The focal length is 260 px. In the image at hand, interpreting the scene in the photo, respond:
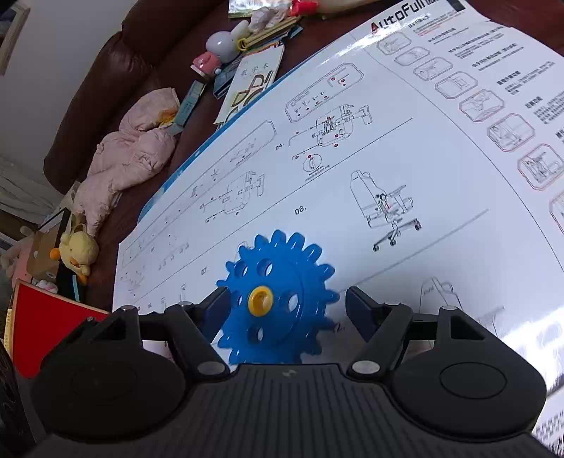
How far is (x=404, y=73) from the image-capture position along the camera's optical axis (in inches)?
9.08

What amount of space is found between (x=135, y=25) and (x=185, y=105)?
44.6 centimetres

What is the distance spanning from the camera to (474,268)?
13.5 centimetres

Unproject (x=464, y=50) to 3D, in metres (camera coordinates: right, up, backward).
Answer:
(0.189, 0.190, -0.192)

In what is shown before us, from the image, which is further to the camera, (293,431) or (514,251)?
(514,251)

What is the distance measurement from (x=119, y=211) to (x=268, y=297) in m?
0.700

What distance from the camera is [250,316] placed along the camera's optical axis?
20.6 centimetres

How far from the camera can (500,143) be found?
14.8cm

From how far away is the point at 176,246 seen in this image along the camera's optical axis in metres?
0.345

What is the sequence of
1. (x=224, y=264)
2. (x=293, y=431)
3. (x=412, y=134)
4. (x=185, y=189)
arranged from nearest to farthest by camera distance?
(x=293, y=431) → (x=412, y=134) → (x=224, y=264) → (x=185, y=189)

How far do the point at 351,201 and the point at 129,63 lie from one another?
1014 mm

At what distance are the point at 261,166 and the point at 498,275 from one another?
261mm

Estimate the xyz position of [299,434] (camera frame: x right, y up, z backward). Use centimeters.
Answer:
(0.2, -3.8, -3.7)

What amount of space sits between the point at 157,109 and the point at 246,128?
61.8cm

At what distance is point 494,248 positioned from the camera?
0.131 metres

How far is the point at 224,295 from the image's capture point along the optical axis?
0.406ft

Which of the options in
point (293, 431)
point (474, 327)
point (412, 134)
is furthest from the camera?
point (412, 134)

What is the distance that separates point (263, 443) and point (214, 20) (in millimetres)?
950

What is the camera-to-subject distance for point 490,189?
14.4cm

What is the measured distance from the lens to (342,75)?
0.284 meters

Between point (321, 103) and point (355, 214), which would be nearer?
point (355, 214)

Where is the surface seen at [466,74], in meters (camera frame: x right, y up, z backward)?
(0.173, 0.148, -0.183)

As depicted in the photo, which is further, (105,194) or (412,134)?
(105,194)
